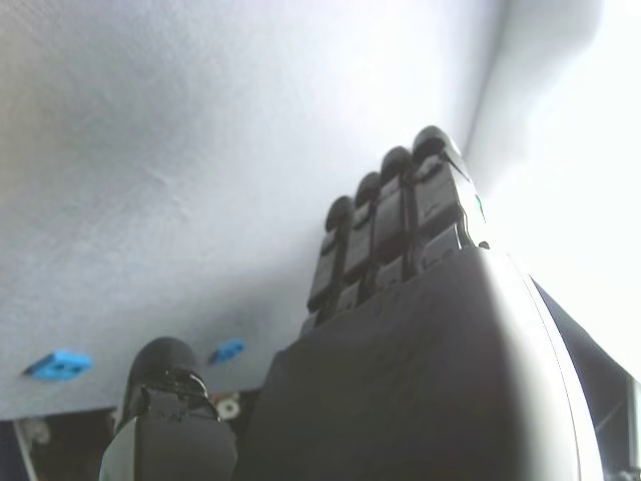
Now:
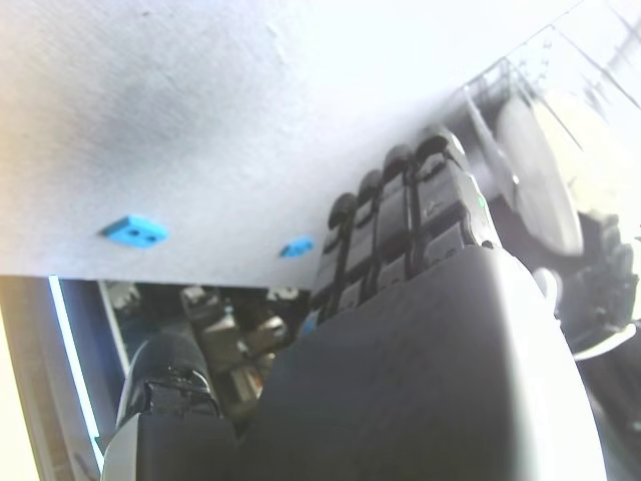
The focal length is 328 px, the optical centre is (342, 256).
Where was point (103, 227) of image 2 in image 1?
[27, 367]
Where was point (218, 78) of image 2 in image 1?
[137, 236]
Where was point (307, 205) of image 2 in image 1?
[231, 312]
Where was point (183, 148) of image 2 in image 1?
[108, 288]
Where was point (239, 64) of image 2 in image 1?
[154, 224]
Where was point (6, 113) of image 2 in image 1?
out of view
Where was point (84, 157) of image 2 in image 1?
[17, 310]
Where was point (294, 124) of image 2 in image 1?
[207, 254]
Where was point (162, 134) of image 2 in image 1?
[89, 281]
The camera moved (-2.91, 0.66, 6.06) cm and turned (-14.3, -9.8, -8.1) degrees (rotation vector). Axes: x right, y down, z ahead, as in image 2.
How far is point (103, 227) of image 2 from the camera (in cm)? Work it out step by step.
Match in image 1: (27, 367)
Lens distortion: too large to triangulate
Depth ≈ 25.3 cm
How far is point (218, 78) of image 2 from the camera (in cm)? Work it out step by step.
Match in image 1: (137, 236)
Lens distortion: small
Without the rotation = (137, 236) rotated by (14.3, 9.8, 8.1) degrees = (210, 132)
Shift in y = 132 - 78 = 54 px
Pixels from centre = 132 - 256 = -124 px
Depth = (focal length * move down - pixels from centre * move ahead) / shift = (328 * 0.66 - (-124) * 6.06) / 54 = (216.48 - (-751.44)) / 54 = 967.92 / 54 = 17.9 cm
